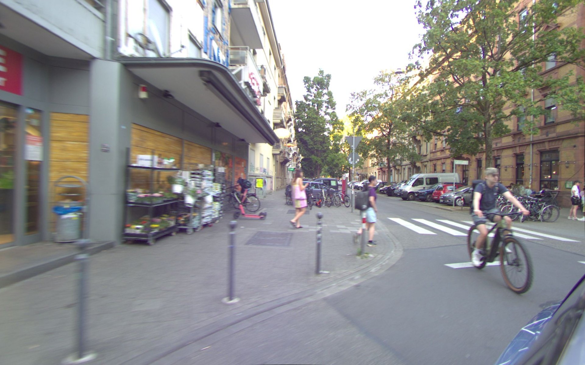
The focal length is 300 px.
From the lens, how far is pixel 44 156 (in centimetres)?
553

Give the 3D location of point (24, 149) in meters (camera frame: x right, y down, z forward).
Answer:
(-4.50, -0.48, 5.15)

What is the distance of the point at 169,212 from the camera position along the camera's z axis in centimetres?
756

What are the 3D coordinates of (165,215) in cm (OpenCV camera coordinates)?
(-292, 84, 718)

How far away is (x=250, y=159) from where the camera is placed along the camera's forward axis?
19.8 m

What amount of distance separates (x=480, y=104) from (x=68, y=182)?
24.4 m

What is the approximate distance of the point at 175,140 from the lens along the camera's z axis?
27.8 feet

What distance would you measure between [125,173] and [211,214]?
286 centimetres

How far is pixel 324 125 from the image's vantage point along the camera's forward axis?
28.5 metres

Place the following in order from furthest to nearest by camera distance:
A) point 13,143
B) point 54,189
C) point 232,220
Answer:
1. point 232,220
2. point 54,189
3. point 13,143

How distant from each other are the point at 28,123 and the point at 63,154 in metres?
0.87

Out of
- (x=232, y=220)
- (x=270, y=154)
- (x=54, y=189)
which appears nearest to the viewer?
(x=54, y=189)

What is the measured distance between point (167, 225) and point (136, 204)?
87 centimetres

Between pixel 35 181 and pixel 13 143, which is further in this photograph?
pixel 35 181

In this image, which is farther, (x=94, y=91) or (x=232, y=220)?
(x=232, y=220)

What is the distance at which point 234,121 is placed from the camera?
11869 millimetres

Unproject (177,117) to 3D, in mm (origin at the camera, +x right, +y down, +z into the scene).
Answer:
(-3136, -1675, 8524)

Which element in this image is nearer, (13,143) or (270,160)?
(13,143)

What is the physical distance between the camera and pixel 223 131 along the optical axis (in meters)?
13.1

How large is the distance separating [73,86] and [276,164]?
29.6 metres

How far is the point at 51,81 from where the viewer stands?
18.3 feet

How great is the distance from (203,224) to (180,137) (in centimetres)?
251

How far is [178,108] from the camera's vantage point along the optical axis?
8659mm
